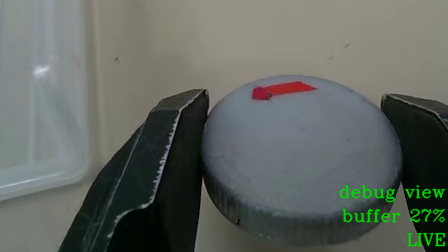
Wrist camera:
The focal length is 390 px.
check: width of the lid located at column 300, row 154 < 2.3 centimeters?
No

